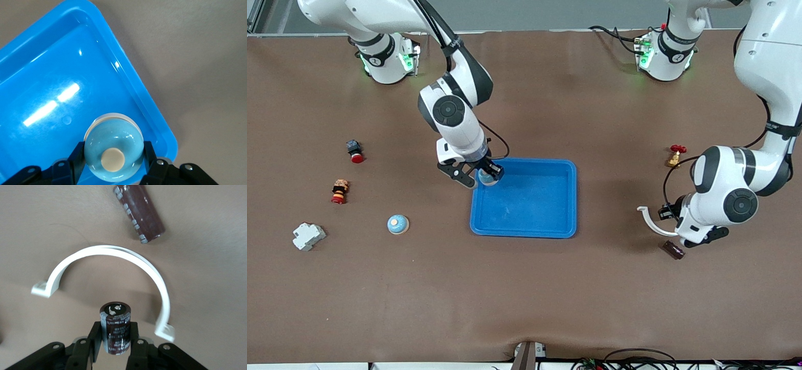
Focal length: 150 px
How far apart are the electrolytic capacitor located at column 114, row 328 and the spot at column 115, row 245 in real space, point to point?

Around 9.8 centimeters.

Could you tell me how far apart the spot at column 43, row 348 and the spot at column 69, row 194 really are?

Around 15.7 centimeters.

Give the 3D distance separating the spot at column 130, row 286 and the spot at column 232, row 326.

Around 15.5 centimeters.

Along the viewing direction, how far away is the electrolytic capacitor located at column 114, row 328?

Around 13.8 centimeters.

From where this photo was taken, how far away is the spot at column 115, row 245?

Around 18.3 centimeters.

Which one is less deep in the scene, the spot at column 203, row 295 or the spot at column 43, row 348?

The spot at column 43, row 348.

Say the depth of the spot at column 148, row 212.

Around 14.4 centimeters.

